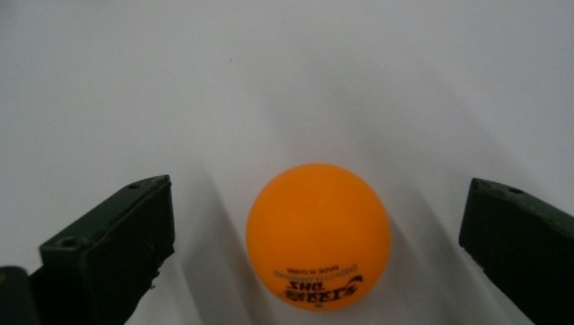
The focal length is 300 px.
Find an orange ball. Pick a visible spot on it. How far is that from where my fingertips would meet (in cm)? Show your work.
Where the fingertips would meet: pixel (309, 179), depth ≈ 11.2 cm
Orange ball: pixel (318, 236), depth ≈ 6.7 cm
Ahead = object depth − fingertip depth = 6.7 − 11.2 = -4.5 cm
Right of the fingertips ≈ -0.1 cm
Down from the fingertips ≈ 1.0 cm
Distance = √(ahead² + right² + down²) = √((-4.5)² + (-0.1)² + 1.0²) = 4.6 cm
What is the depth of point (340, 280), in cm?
6.6
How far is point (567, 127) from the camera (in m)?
0.114
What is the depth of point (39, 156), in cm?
12.0
